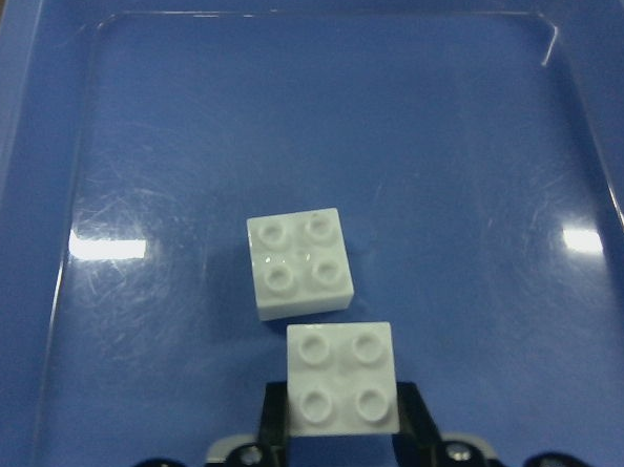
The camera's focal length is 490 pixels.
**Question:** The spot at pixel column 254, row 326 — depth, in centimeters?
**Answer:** 17.5 centimeters.

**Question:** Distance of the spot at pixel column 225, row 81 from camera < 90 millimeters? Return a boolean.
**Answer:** False

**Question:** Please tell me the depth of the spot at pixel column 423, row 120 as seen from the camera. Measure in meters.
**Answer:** 0.214 meters.

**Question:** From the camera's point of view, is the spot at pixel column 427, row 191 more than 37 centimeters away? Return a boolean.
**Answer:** False

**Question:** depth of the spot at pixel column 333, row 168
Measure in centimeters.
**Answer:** 20.2 centimeters.

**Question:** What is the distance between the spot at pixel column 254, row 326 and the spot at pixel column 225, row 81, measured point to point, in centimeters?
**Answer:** 11.1 centimeters.

